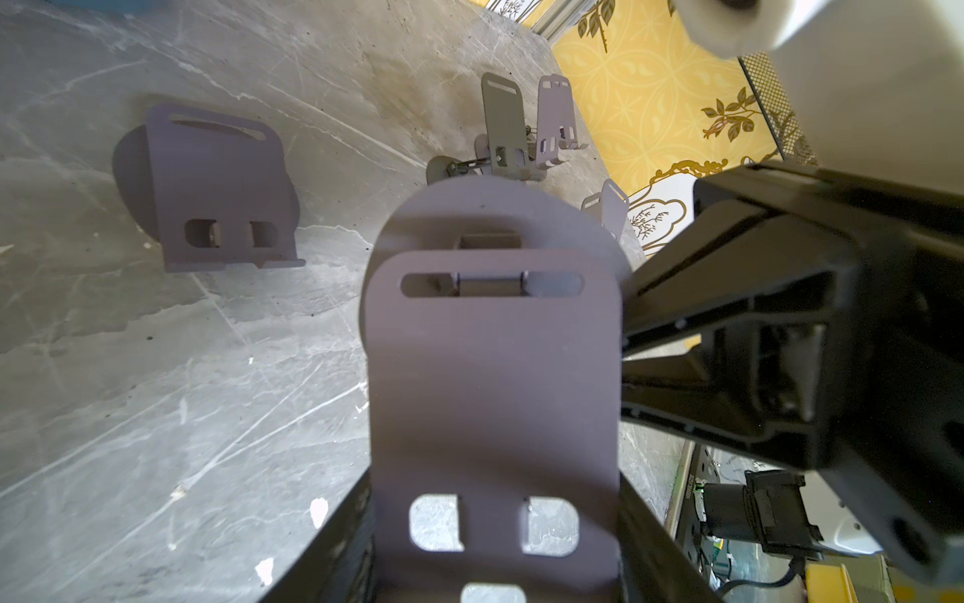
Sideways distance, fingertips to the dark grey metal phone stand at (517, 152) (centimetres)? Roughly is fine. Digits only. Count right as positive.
3
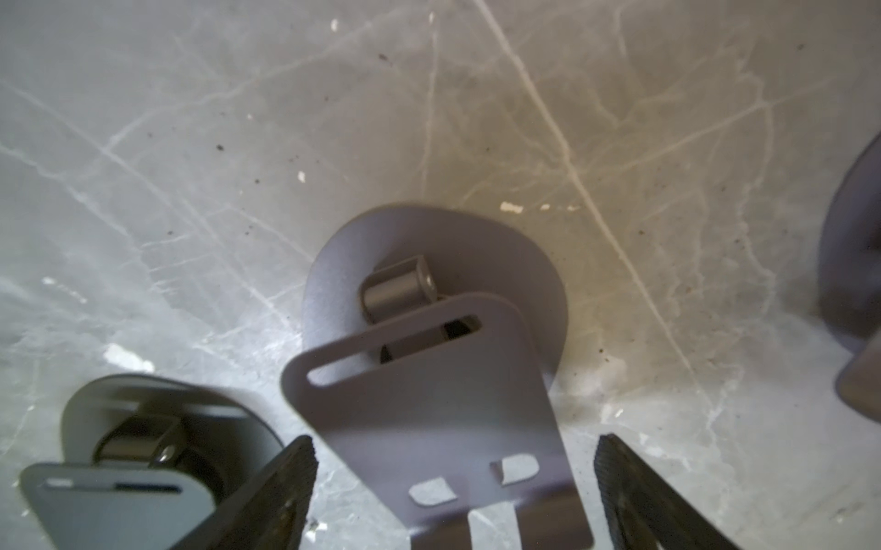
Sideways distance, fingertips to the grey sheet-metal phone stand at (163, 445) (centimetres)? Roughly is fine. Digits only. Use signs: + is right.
-9
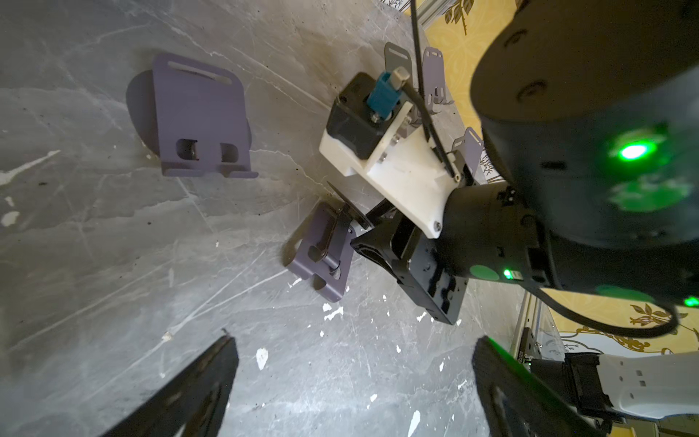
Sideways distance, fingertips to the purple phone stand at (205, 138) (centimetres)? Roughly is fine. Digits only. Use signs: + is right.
-11
